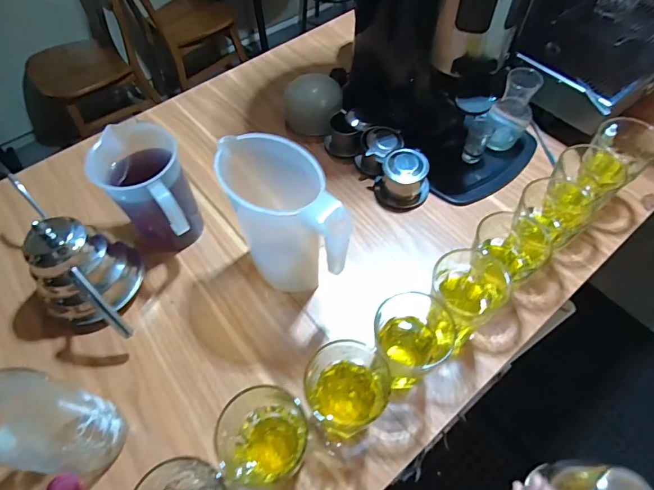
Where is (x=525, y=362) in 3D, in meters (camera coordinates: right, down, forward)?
(0.757, 0.448, 1.542)

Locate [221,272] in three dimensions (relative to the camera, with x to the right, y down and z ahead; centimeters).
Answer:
(-16.4, 4.2, 62.7)

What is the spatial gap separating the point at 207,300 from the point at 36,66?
181.9 cm

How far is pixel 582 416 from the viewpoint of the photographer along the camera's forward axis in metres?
1.448

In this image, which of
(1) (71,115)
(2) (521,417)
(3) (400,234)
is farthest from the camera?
(1) (71,115)

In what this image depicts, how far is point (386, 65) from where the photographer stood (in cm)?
72.0

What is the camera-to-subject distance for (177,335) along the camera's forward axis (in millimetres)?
575

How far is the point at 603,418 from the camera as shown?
4.702ft

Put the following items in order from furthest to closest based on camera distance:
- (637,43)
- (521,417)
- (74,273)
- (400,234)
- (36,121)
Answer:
1. (36,121)
2. (521,417)
3. (637,43)
4. (400,234)
5. (74,273)

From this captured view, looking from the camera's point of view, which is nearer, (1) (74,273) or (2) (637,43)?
(1) (74,273)

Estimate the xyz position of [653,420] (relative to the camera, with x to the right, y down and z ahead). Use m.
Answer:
(1.162, 0.624, 1.437)

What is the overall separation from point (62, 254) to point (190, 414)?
0.264m

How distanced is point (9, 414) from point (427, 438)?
456 mm

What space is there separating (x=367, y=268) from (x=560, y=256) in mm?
301

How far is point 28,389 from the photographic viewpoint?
0.431 metres

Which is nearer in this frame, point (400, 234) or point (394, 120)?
point (400, 234)

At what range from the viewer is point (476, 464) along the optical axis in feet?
4.325

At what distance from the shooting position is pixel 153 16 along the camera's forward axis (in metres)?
1.915

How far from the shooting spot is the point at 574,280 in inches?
23.65

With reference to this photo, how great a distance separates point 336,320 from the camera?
588mm

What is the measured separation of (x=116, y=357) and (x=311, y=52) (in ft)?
2.477

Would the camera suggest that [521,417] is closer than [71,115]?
Yes

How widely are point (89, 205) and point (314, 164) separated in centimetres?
48.2
